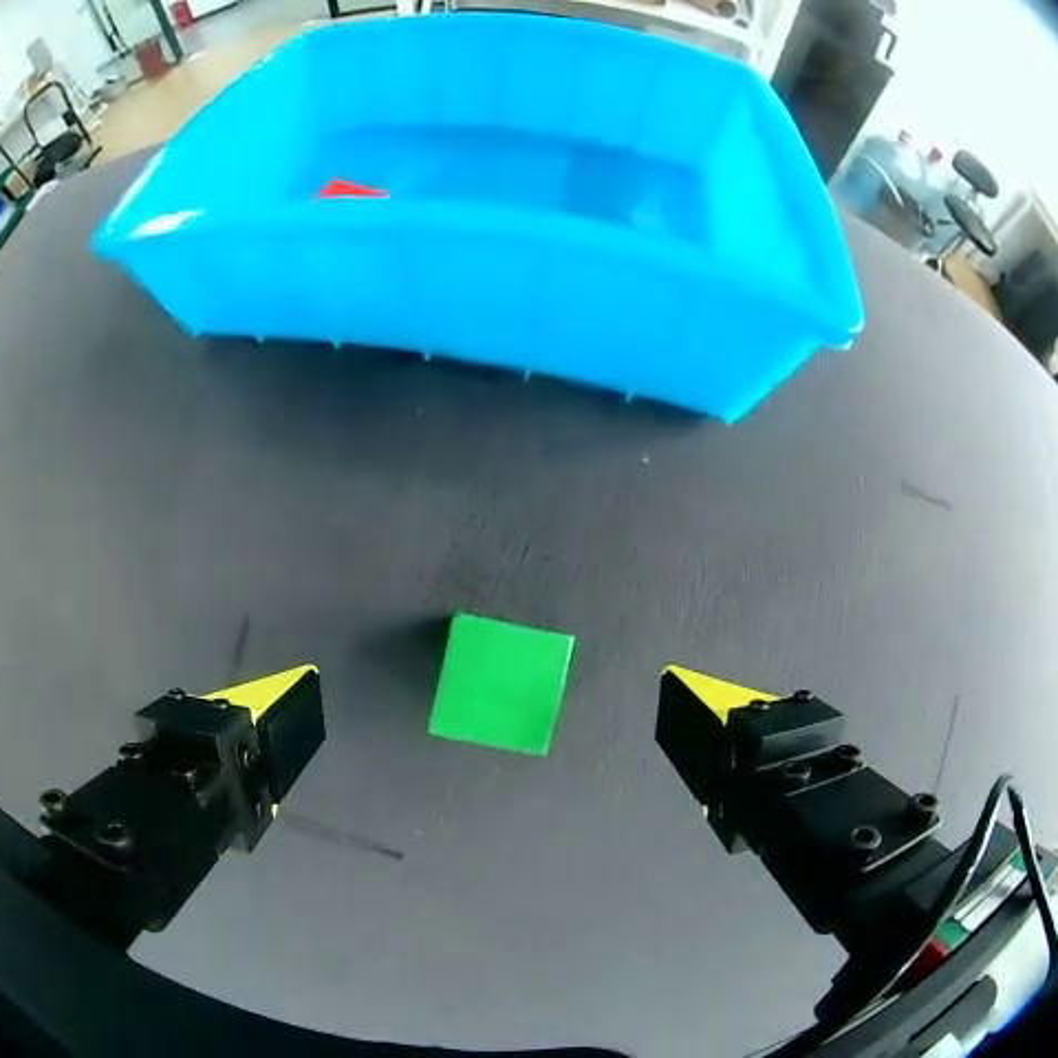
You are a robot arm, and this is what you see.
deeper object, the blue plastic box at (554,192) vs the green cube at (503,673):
the blue plastic box
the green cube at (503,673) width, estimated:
0.029 meters
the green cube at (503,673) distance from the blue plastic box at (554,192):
0.192 meters
